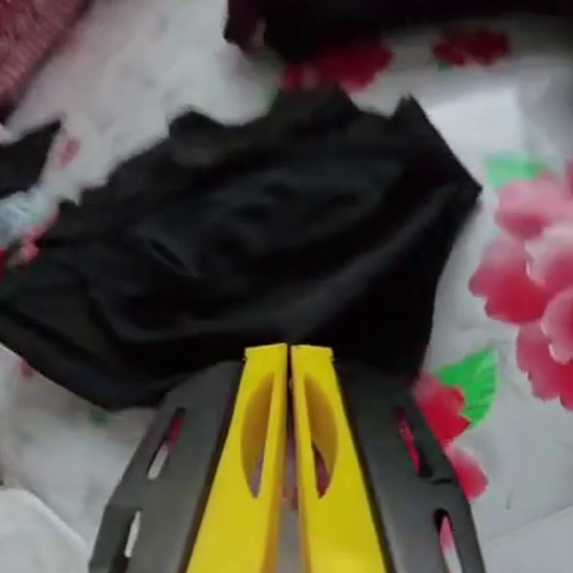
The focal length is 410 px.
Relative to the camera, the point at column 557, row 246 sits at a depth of 31.6 cm.
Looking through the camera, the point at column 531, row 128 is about 37.8 cm away.
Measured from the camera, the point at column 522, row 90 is 40.4 cm away.
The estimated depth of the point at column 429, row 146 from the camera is 39.6 cm.
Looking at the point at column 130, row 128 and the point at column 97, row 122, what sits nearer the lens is the point at column 130, row 128.
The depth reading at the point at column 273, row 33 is 59.3 cm.
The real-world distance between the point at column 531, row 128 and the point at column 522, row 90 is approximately 6.4 cm.
